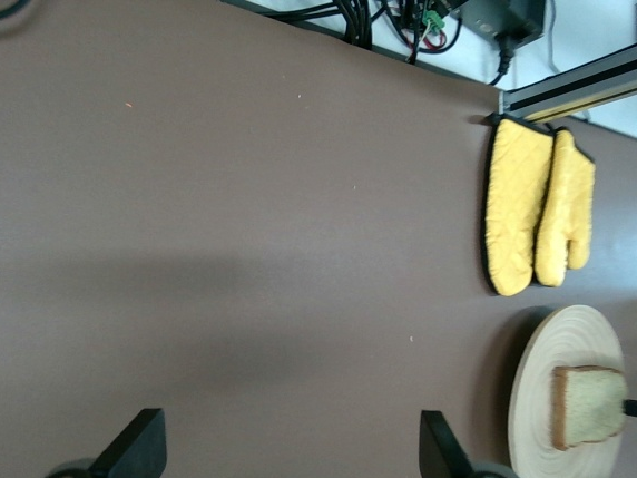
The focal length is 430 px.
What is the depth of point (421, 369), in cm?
49.5
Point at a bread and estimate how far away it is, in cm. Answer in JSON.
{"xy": [589, 394], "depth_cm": 63.3}
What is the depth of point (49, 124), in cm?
29.9
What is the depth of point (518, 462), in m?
0.543
